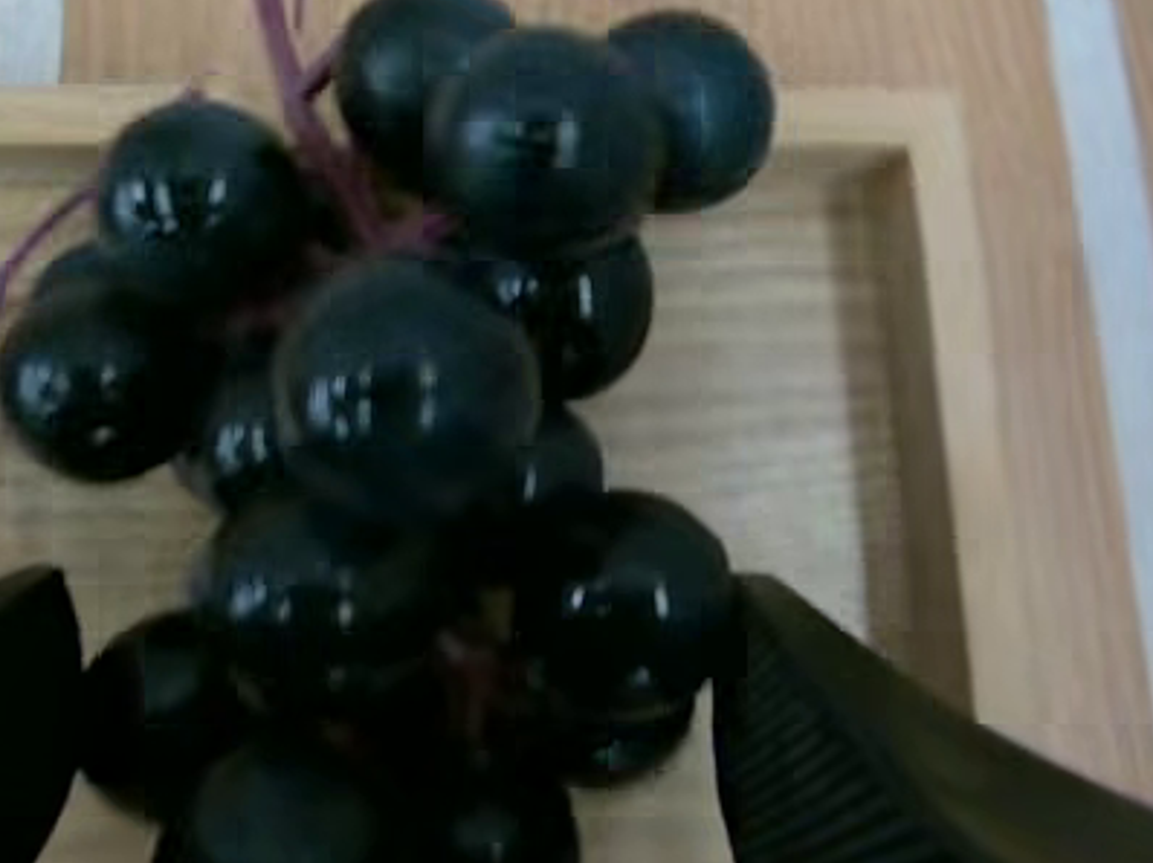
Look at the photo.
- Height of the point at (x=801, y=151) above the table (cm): 1.8
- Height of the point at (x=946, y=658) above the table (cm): 1.5
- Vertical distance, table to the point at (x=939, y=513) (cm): 1.7
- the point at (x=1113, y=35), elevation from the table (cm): 0.0
